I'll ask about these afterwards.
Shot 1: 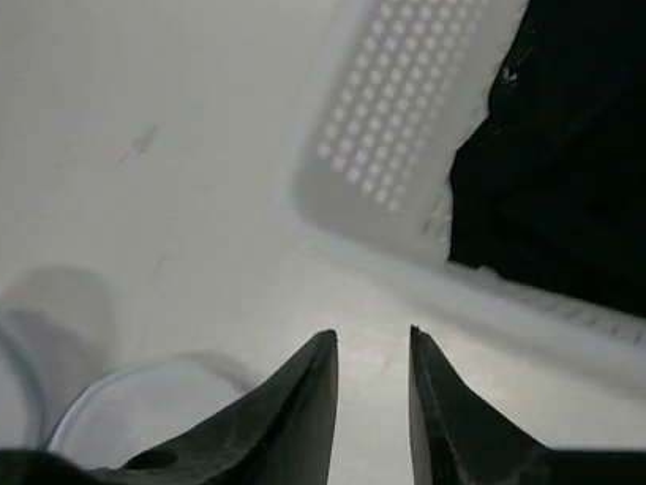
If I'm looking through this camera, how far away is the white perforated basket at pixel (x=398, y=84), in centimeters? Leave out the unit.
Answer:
34.5
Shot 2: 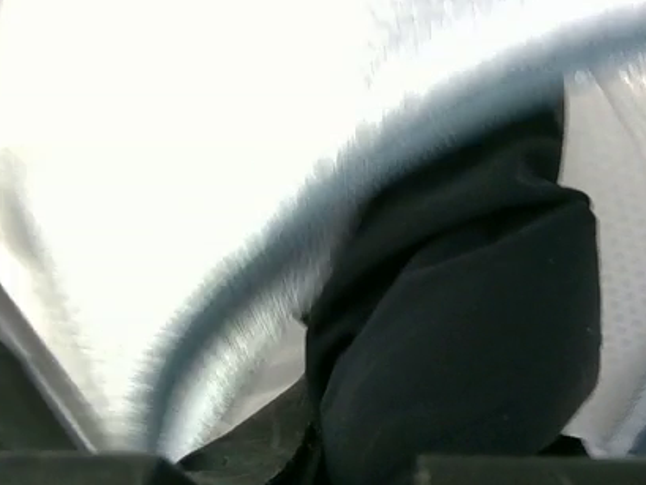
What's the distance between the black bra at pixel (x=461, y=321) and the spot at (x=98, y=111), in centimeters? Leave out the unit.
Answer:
36.0
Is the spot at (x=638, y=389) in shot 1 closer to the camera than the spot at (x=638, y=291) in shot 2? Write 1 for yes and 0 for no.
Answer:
0
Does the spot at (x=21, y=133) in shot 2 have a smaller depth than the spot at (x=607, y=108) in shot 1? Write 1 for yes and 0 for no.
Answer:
0
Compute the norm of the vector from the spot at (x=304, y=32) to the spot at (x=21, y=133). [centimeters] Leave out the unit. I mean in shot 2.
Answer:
26.9
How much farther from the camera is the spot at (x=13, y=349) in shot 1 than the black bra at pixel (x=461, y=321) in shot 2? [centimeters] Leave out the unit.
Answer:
31.6
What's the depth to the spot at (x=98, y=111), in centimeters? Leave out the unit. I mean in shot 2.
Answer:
39.8
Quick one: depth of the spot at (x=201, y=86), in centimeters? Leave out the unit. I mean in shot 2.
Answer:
33.5
